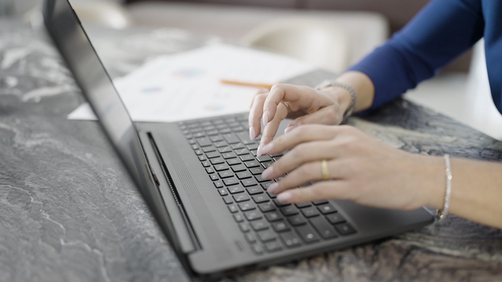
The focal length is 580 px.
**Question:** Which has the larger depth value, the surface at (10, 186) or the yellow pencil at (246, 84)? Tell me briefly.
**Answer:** The yellow pencil at (246, 84) lies farther out.

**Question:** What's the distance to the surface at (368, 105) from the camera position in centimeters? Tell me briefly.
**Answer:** It's about 85cm away.

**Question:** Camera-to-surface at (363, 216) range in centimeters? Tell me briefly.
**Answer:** The surface at (363, 216) sits about 59cm away.

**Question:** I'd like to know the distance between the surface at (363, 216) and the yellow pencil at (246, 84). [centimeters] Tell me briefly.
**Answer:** I get 45cm.

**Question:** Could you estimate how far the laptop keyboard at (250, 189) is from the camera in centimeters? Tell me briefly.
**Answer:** Looks like 62cm.

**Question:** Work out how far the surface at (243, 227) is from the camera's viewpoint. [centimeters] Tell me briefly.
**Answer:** Estimated at 57cm.

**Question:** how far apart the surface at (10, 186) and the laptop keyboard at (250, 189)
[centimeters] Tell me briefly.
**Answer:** Approximately 28cm.

